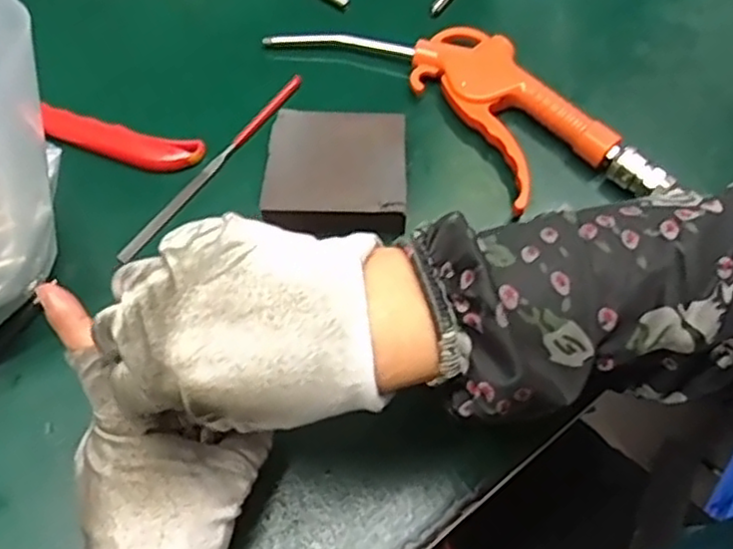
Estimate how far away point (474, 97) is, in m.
0.425
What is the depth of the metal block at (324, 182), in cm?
40.4
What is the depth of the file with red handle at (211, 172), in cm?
42.4
